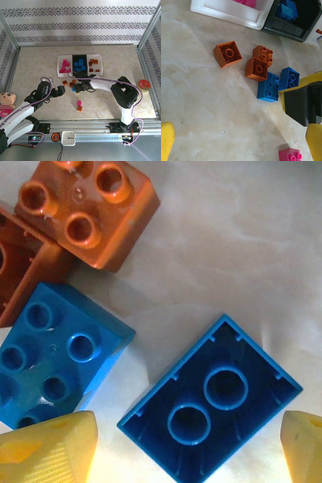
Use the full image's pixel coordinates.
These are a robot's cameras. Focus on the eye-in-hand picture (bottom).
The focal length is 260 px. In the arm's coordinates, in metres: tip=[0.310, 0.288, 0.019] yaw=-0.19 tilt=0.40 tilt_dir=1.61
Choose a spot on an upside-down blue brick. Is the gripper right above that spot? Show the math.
Upside-down blue brick: at (211, 396)
Spot straight below the gripper: (189, 424)
Error right in the image ≈ 0.007 m
Error up in the image ≈ 0.015 m
Image right, in the arm's axes = (cos(yaw), sin(yaw)) = (cos(-0.19), sin(-0.19)) = (0.982, -0.189)
Image up, in the arm's axes = (-sin(yaw), cos(yaw)) = (0.189, 0.982)
Move = error right × image right + error up × image up = 0.007 × (0.982, -0.189) + 0.015 × (0.189, 0.982) = (0.010, 0.013) m
New position = tip + move = (0.310, 0.288) + (0.010, 0.013) = (0.320, 0.301) m
Distance to move = √(0.010² + 0.013²) = 0.016 m
Lined up (within 0.02 m)? 0.016 < 0.02, so yes
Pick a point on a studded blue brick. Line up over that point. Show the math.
Studded blue brick: at (47, 355)
Spot straight below the gripper: (189, 424)
Error right in the image ≈ -0.045 m
Error up in the image ≈ 0.026 m
Image right, in the arm's axes = (cos(yaw), sin(yaw)) = (cos(-0.19), sin(-0.19)) = (0.982, -0.189)
Image up, in the arm's axes = (-sin(yaw), cos(yaw)) = (0.189, 0.982)
Move = error right × image right + error up × image up = -0.045 × (0.982, -0.189) + 0.026 × (0.189, 0.982) = (-0.039, 0.034) m
New position = tip + move = (0.310, 0.288) + (-0.039, 0.034) = (0.271, 0.322) m
Distance to move = √((-0.039)² + 0.034²) = 0.052 m
Already lined up (within 0.02 m)? 0.052 ≥ 0.02, so no
